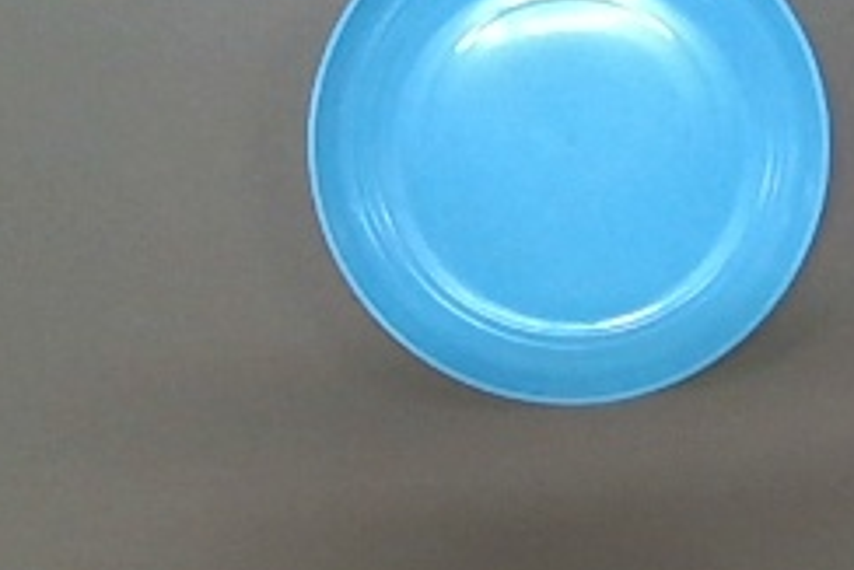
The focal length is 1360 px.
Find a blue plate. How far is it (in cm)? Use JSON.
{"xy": [572, 145], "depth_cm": 53.3}
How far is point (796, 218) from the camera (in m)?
0.524
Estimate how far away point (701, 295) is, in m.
0.536
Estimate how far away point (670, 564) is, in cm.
56.4
